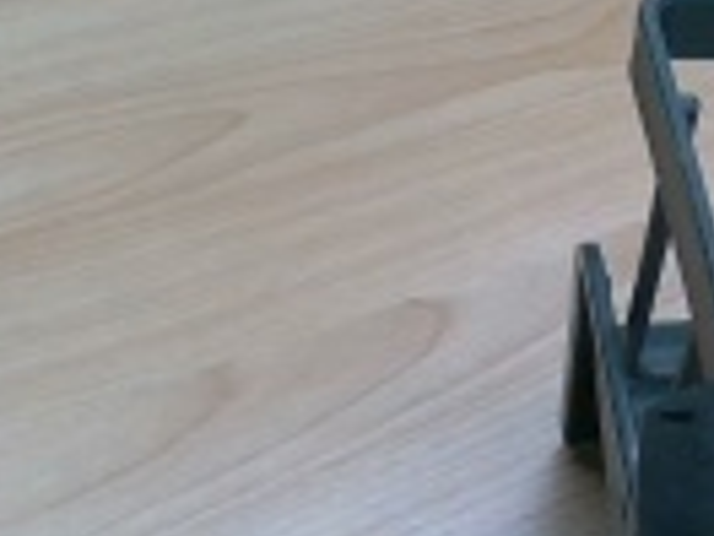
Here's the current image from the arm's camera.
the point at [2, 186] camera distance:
260 millimetres
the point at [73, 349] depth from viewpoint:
235 millimetres
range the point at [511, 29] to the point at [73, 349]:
123 millimetres
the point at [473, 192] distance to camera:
254 millimetres
